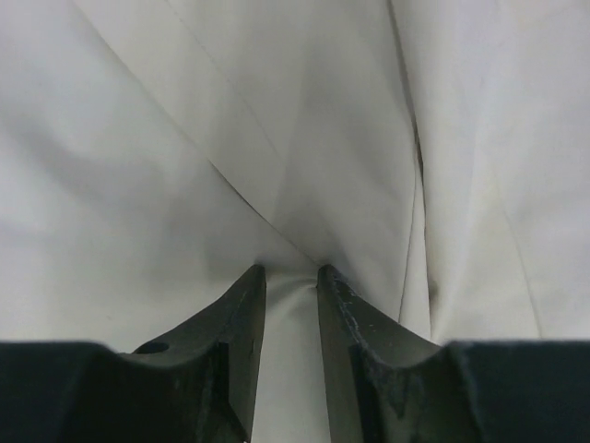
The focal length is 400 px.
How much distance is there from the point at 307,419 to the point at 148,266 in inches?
3.15

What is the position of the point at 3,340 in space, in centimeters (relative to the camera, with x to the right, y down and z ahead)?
(-11.4, 4.6, 15.3)

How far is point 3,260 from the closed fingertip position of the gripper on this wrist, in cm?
11.0

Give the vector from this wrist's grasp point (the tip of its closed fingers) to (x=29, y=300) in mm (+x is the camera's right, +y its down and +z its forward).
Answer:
(-100, 10, 1)

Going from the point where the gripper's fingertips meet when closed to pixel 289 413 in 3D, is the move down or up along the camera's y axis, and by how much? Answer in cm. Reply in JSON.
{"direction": "down", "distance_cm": 5.0}

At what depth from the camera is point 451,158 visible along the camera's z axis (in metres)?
0.130

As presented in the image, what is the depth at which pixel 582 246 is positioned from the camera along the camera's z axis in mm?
130

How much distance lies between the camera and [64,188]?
146mm

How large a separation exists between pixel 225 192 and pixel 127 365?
106 millimetres

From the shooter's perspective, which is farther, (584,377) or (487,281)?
(487,281)

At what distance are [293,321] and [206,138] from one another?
71 millimetres

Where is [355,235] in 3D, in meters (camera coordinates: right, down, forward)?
(0.020, 0.005, 0.134)

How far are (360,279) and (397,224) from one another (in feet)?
0.072

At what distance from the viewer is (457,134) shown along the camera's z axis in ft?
0.421

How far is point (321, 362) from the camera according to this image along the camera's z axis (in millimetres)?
142

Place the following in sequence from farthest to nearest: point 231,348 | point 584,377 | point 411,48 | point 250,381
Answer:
point 411,48 > point 250,381 > point 231,348 > point 584,377

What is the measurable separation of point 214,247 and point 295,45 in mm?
74

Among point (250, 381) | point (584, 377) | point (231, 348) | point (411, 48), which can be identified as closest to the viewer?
point (584, 377)

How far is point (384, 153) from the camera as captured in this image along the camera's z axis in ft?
0.436

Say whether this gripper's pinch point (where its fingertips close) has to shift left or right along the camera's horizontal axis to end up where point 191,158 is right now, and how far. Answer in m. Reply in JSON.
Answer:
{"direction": "left", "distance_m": 0.035}

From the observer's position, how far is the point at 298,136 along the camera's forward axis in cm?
13.6

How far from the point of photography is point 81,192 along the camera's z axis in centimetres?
14.5

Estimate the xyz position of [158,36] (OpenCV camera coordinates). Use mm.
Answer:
(-47, -64, 137)

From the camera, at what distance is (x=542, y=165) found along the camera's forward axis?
125 mm

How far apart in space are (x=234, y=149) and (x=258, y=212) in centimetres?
2.3

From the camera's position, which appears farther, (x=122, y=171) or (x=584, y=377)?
(x=122, y=171)
